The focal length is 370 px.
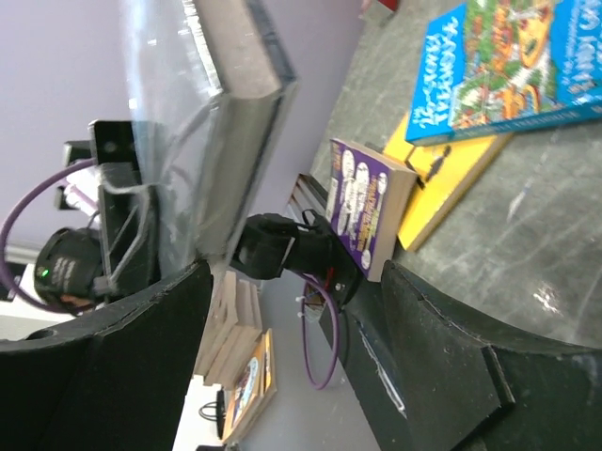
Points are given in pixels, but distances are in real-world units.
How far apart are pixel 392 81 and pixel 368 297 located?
312 mm

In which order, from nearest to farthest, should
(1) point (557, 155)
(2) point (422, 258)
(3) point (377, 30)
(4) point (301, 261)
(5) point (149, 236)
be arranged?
(5) point (149, 236), (1) point (557, 155), (2) point (422, 258), (4) point (301, 261), (3) point (377, 30)

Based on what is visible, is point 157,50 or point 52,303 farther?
point 52,303

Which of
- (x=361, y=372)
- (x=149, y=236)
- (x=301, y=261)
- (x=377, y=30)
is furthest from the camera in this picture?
(x=377, y=30)

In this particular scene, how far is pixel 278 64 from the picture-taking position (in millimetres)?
83

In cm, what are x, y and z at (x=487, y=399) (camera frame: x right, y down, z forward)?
(2.9, 2.9, 6.0)

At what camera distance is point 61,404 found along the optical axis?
0.200 ft

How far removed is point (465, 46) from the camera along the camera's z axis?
334 millimetres

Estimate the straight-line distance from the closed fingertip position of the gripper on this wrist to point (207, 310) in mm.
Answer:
38

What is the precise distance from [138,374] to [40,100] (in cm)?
72.2

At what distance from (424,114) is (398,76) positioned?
18.3 centimetres

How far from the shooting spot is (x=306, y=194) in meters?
0.75

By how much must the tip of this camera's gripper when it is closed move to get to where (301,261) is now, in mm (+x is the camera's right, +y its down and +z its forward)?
(-4, 36, 376)

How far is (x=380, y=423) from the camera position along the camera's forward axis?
14.43 inches

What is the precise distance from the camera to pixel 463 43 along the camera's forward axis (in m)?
0.34

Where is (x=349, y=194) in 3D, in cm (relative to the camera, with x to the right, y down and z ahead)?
(5.6, -4.0, 50.0)

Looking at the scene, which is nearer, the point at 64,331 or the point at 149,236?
the point at 64,331

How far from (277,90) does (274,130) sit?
10 mm

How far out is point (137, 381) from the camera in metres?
0.09

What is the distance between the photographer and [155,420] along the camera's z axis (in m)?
0.10

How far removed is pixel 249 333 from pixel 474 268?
526 mm

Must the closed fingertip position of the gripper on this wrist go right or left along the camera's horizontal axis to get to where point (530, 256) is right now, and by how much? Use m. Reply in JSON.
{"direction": "right", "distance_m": 0.168}

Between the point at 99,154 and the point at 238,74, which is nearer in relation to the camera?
the point at 238,74

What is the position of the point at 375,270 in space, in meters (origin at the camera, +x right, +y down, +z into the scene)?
(0.076, 0.053, 0.418)

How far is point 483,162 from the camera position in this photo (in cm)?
32.5

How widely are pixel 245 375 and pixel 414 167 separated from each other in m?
0.57

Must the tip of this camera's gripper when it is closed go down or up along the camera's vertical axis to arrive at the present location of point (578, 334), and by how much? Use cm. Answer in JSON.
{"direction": "down", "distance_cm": 5.1}
